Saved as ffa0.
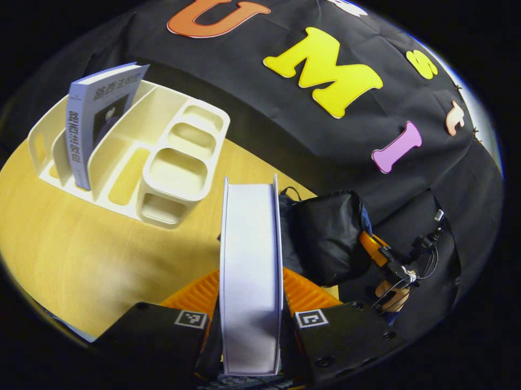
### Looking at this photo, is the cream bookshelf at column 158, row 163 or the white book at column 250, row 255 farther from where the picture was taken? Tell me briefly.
The cream bookshelf sits farther back.

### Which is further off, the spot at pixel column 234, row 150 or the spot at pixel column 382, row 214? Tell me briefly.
The spot at pixel column 382, row 214.

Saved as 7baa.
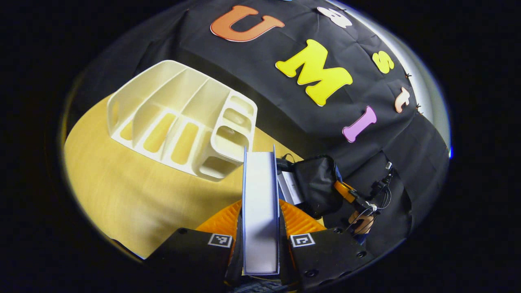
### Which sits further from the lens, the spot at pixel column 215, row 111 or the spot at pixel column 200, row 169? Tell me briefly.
That's the spot at pixel column 215, row 111.

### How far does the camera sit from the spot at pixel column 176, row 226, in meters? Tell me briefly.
Maybe 0.189 meters.

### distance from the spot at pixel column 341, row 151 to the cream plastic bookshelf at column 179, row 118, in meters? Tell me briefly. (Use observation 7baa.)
They're about 0.942 meters apart.

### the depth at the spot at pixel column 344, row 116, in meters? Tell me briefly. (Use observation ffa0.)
0.495 meters from the camera.

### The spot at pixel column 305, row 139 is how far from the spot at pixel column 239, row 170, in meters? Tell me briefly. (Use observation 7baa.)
0.510 meters or so.

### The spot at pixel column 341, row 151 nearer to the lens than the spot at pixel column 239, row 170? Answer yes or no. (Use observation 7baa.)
no

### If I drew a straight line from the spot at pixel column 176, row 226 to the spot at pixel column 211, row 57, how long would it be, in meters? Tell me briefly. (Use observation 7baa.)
They're about 0.732 meters apart.

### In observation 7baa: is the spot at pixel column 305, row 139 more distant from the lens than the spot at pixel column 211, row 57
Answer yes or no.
yes

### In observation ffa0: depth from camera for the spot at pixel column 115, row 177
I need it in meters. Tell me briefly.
0.275 meters, roughly.

